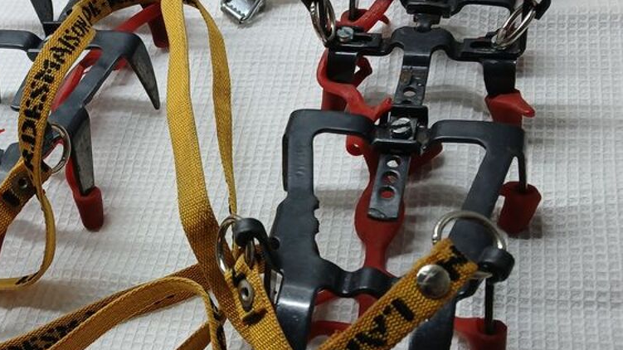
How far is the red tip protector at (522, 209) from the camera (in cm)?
33.8
